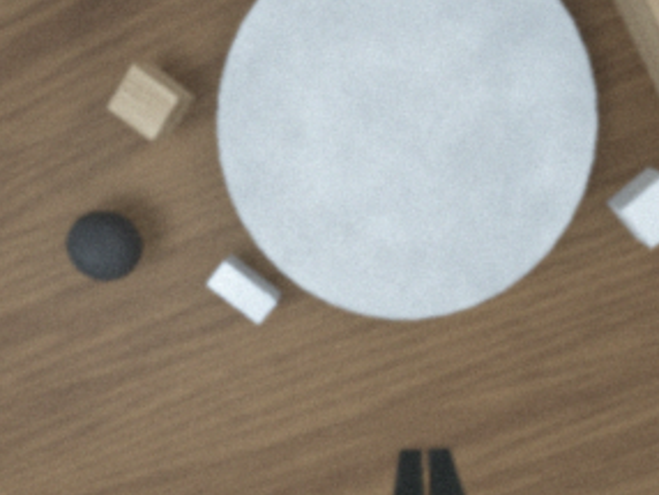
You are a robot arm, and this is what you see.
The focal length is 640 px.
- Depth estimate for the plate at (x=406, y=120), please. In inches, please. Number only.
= 15.5
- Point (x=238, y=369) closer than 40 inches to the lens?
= Yes
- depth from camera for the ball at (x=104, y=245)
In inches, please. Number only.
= 15.6
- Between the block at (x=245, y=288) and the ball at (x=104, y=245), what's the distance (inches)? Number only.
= 3.4
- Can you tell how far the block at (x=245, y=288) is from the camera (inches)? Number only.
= 16.4
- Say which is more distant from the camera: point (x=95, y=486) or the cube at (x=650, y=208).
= point (x=95, y=486)
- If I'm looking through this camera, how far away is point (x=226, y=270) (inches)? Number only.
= 16.3
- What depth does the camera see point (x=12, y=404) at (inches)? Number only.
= 18.9
